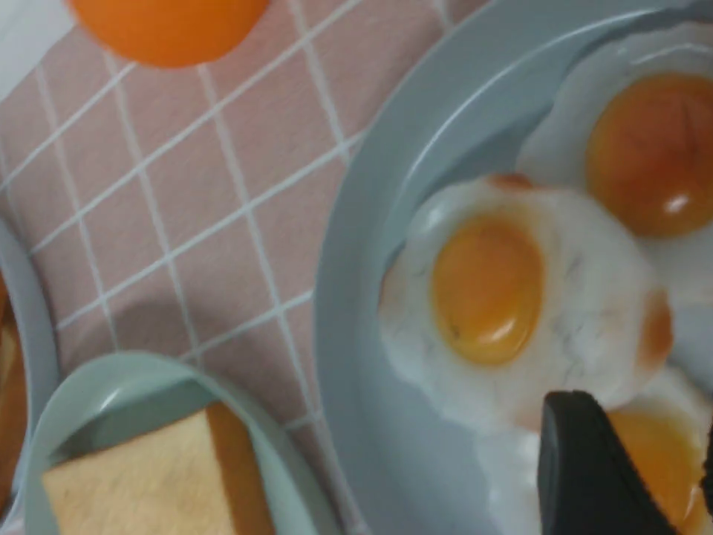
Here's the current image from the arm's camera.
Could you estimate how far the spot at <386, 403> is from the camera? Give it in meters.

roughly 0.209 meters

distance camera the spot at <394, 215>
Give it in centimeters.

roughly 20.5 centimeters

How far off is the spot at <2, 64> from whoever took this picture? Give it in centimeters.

roughly 34.5 centimeters

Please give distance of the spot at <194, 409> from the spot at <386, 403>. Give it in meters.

roughly 0.094 meters

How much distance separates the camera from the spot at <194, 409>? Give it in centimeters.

roughly 26.7 centimeters

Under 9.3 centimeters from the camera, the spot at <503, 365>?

no

